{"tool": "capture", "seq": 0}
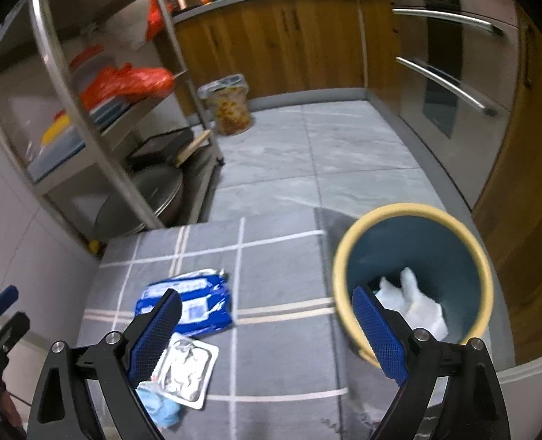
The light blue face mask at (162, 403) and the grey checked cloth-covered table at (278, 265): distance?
That's roughly 26.9 cm.
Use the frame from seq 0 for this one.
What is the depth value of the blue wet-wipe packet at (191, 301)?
That's 30.2 cm.
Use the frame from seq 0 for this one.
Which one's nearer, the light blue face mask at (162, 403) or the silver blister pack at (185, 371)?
It's the light blue face mask.
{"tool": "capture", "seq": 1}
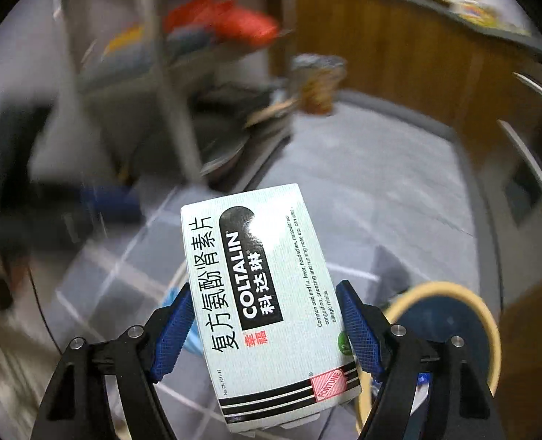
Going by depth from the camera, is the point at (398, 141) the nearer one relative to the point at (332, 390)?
No
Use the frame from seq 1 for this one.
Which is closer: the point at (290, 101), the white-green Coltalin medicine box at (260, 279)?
The white-green Coltalin medicine box at (260, 279) is closer.
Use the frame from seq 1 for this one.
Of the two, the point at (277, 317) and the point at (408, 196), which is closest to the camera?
The point at (277, 317) is in front.
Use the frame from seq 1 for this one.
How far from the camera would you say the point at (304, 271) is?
I'd estimate 10.7 cm.
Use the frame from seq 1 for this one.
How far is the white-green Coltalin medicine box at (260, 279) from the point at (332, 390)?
My estimate is 6.5 cm.
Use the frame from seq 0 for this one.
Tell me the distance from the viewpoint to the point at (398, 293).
39.6 cm.
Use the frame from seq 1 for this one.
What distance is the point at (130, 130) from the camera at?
Depth: 58.4 cm.
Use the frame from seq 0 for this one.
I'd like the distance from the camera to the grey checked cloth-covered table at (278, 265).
34.0 cm, roughly.
